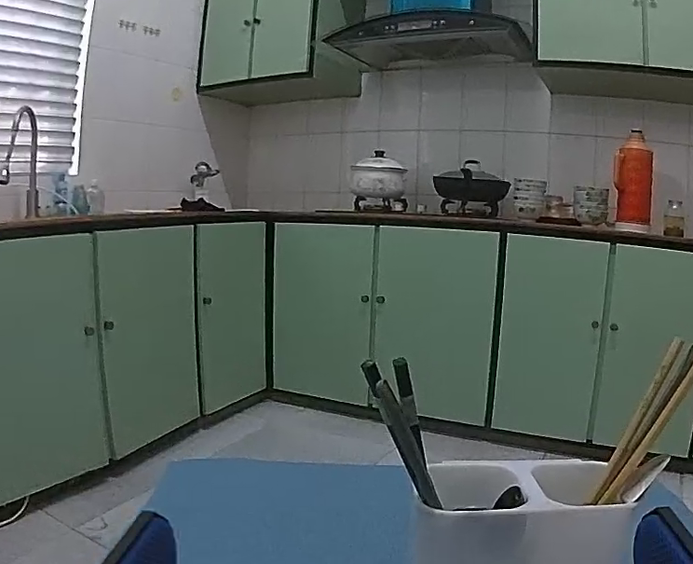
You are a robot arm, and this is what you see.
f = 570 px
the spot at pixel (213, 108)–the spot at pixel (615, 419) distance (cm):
222
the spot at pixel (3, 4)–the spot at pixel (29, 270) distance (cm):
108
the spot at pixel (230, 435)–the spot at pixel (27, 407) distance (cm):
81
